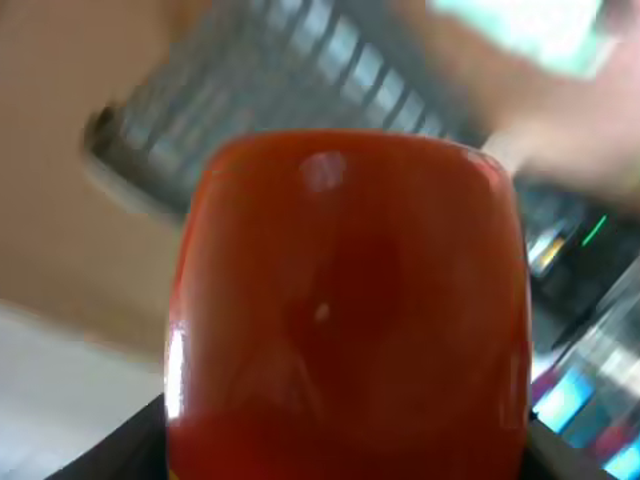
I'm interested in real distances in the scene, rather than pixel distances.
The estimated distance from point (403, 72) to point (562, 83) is 0.163 meters.
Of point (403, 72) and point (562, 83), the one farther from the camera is point (403, 72).
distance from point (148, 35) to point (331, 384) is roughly 0.798 meters
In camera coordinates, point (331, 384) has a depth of 0.060 meters.
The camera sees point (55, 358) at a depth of 0.928 meters.
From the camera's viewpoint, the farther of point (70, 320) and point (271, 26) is point (70, 320).
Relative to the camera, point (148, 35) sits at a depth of 0.716 meters.
